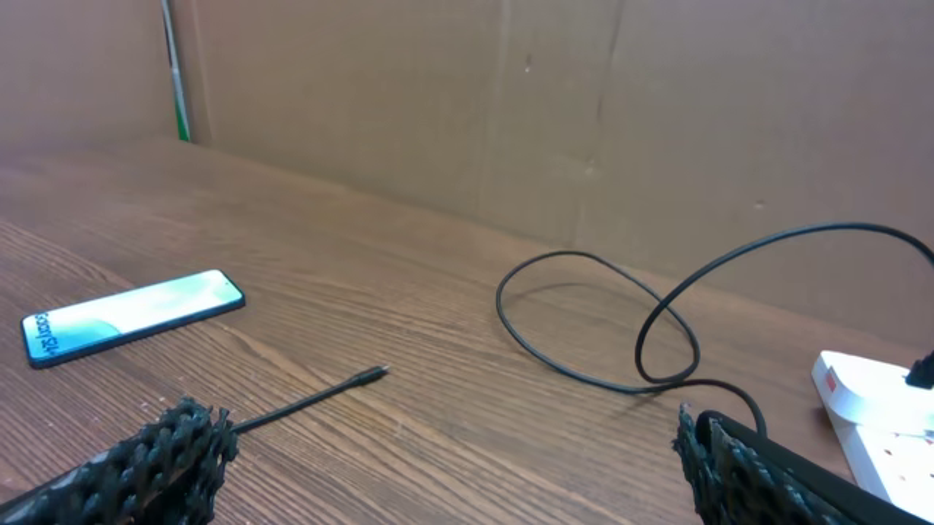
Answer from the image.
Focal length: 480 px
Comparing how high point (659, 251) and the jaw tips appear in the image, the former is higher.
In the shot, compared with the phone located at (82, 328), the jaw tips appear lower.
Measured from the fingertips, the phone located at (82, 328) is 42.2 cm away.
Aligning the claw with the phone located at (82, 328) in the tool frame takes 31.1 cm to the left and 13.8 cm down.
